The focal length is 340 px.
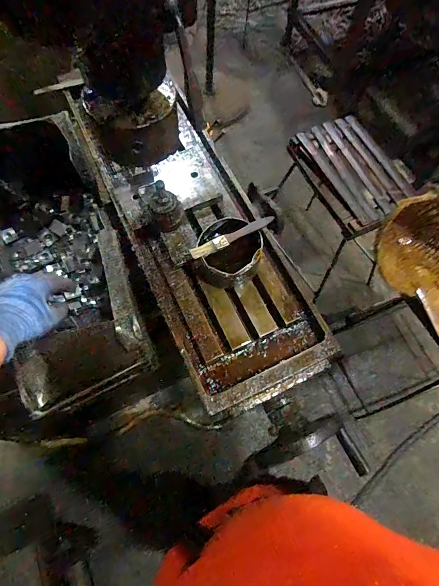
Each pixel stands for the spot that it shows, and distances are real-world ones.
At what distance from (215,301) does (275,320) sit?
4.25 inches

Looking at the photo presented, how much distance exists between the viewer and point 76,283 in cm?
69.2

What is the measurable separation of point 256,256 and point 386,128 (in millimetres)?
1619

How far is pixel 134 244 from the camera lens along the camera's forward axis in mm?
606

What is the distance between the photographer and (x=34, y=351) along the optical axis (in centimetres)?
51.8

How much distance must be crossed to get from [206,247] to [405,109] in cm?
164.7

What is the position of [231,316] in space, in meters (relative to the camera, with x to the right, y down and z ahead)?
(0.021, 0.039, 0.569)

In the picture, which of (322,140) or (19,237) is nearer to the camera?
(19,237)

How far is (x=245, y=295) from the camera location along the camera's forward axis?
0.583m

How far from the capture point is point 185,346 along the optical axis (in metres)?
0.554

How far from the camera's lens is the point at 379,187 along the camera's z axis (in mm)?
1019

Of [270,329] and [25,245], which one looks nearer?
[270,329]

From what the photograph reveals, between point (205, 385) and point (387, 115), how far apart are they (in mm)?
1744

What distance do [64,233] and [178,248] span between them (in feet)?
0.942

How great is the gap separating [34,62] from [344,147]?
0.889 meters

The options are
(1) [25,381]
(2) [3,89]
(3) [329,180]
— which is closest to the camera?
(1) [25,381]

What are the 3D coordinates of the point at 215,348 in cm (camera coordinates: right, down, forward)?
(-0.6, 9.2, 56.1)

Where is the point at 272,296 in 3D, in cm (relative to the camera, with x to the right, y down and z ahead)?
(9.2, 0.7, 58.5)

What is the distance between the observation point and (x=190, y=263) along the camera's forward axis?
0.590m

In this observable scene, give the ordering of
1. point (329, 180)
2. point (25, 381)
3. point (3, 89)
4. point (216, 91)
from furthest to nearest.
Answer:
point (216, 91) > point (329, 180) > point (3, 89) > point (25, 381)

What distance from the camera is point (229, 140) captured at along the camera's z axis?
207.8 centimetres

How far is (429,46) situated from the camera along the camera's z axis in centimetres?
147.0

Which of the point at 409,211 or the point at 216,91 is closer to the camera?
the point at 409,211
